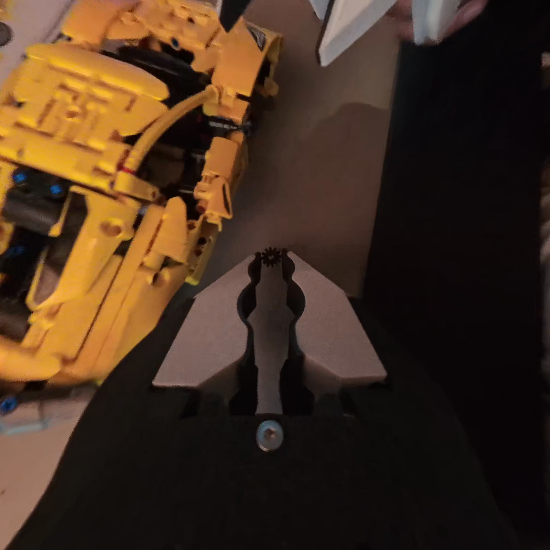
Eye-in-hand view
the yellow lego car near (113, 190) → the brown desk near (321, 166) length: 0.14 meters
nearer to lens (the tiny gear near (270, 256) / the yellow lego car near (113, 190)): the yellow lego car
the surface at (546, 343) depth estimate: 0.14 meters
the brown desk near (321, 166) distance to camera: 0.18 meters
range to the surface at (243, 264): 0.12 meters
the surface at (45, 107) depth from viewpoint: 0.10 meters
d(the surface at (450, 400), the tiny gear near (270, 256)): 0.14 meters
